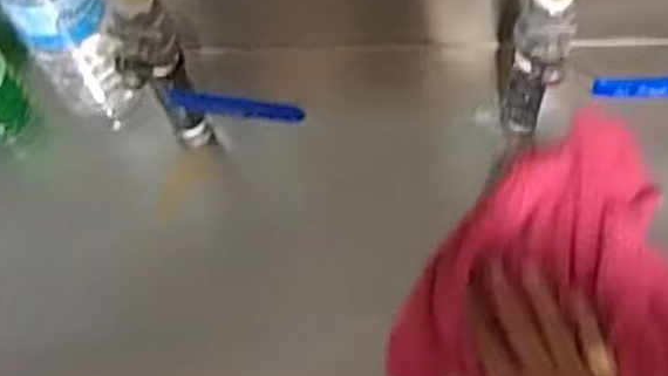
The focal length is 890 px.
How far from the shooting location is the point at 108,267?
672mm

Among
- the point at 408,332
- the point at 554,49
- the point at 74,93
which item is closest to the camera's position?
the point at 554,49

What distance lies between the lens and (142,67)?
1.779 ft

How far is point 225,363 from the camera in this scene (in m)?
0.658

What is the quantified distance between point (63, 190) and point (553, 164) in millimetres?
369

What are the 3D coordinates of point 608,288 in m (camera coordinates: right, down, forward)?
(0.187, 0.069, 0.590)

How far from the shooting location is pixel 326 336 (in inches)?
27.12

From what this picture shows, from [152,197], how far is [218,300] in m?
0.096

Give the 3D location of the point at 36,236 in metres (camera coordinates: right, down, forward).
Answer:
(-0.219, 0.036, 0.678)

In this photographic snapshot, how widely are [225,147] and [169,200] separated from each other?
60mm

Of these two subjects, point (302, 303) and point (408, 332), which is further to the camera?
point (302, 303)

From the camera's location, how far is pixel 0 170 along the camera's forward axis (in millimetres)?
700

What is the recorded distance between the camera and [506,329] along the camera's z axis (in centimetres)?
59.5

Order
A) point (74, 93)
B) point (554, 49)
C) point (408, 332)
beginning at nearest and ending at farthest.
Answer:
point (554, 49) → point (408, 332) → point (74, 93)

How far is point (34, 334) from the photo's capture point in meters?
0.644

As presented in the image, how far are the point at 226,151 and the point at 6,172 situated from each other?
0.166 meters

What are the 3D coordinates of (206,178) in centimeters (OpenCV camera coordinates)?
(-9.8, -0.7, 69.9)

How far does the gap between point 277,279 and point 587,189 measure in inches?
9.72

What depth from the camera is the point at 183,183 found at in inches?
27.50

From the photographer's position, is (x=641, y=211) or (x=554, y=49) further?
(x=641, y=211)

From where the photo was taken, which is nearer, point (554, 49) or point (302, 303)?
point (554, 49)

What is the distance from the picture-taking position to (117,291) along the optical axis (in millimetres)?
666

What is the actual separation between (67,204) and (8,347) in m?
0.116
